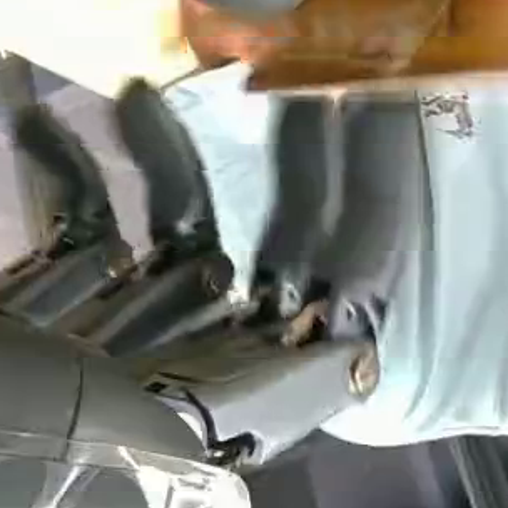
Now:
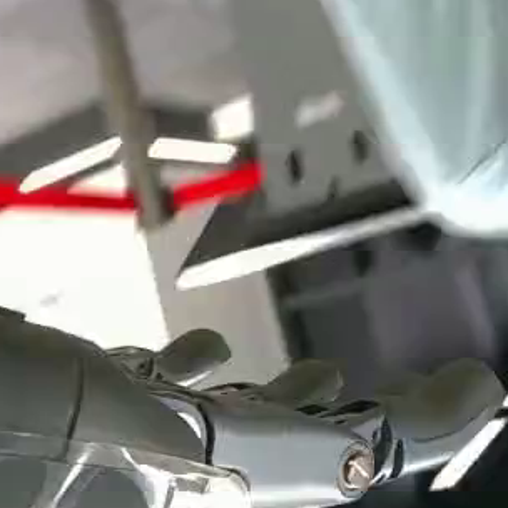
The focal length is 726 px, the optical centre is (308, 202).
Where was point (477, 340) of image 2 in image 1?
[423, 506]
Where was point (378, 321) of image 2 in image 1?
[321, 489]
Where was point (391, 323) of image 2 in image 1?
[335, 491]
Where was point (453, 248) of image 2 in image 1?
hidden
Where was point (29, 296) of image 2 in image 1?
out of view
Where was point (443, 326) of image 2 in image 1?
[388, 493]
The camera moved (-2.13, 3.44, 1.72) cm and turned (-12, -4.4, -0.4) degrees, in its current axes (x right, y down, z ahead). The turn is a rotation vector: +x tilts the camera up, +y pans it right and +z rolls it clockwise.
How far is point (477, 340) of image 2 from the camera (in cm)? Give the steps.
In image 1: (423, 506)
Lens distortion: small
With the camera's turn undone = (423, 506) rotated by (12, 4.4, 0.4) degrees = (471, 343)
Shift in x = 471 − 477 = -6 px, too small to triangulate
Estimated depth ≈ 353.7 cm
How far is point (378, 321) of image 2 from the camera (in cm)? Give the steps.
In image 1: (321, 489)
Lens distortion: small
With the camera's turn undone = (321, 489) rotated by (12, 4.4, 0.4) degrees = (373, 325)
Shift in x = 373 − 378 = -5 px, too small to triangulate
Estimated depth ≈ 366.6 cm
